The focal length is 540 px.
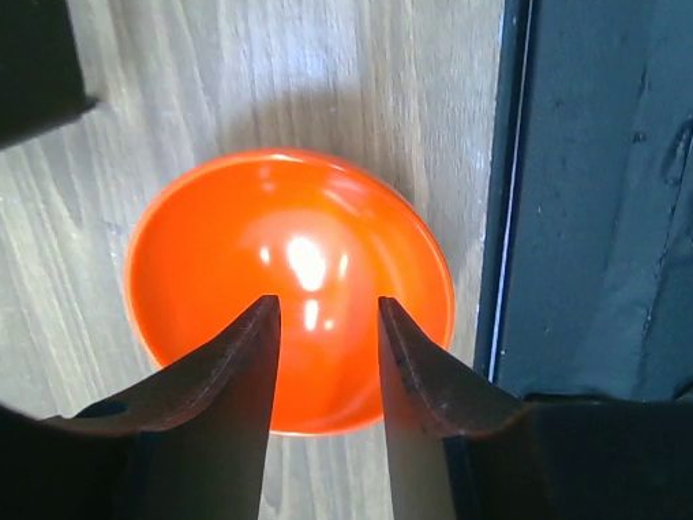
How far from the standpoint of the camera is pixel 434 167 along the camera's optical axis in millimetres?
210

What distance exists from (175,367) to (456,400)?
4.9cm

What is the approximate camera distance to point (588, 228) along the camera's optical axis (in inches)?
8.44

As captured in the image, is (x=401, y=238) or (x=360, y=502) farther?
(x=360, y=502)

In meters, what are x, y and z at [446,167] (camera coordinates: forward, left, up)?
(0.209, -0.040, 0.037)

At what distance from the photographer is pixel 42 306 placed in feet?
0.866

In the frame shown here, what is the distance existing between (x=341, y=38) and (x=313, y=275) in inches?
3.57

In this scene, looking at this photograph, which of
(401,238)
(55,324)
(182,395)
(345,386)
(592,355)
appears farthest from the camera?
(55,324)

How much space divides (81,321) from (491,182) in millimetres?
207

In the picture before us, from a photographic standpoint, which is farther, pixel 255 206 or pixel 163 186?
pixel 163 186

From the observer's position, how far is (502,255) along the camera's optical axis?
0.225 meters

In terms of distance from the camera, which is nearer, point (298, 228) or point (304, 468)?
point (298, 228)

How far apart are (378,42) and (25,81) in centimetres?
11.5

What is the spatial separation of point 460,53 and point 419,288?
0.281ft

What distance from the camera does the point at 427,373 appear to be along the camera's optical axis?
3.59 inches

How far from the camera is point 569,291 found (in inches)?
8.99

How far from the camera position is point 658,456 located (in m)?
0.032

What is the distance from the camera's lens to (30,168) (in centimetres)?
22.9

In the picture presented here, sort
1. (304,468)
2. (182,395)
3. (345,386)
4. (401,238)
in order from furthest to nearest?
(304,468), (345,386), (401,238), (182,395)

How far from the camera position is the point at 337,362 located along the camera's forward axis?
0.215 metres

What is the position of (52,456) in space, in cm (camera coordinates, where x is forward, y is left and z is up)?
(4.3, 2.4, -1.6)

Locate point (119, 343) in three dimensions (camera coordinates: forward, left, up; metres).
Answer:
(0.270, 0.114, -0.042)

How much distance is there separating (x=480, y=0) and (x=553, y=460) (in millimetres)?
183
